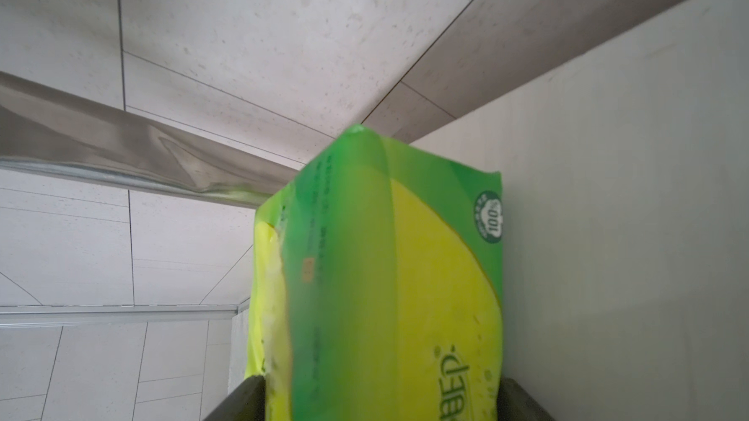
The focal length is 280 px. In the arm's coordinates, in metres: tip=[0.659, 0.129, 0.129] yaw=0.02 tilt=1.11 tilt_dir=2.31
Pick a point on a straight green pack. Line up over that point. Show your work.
Straight green pack: at (374, 335)
Spot straight below the gripper: (447, 377)
Offset right in the image: about 0.028 m, ignoring height (the point only appears left of the landing spot because of the viewpoint)
Offset up in the image: about 0.018 m
Image right, in the arm's axes = (cos(yaw), sin(yaw)) = (cos(0.02), sin(0.02)) = (1.000, 0.020)
Image up, in the arm's axes = (-sin(yaw), cos(yaw)) = (-0.020, 1.000)
Move = offset right * image right + offset up * image up = 0.028 * (1.000, 0.020) + 0.018 * (-0.020, 1.000) = (0.028, 0.019) m
Target = tip + move = (0.659, 0.129) + (0.028, 0.019) = (0.687, 0.148) m
Distance to move = sqrt(0.028^2 + 0.019^2) = 0.034 m
Lined up already (within 0.02 m)? 0.034 >= 0.02, so no
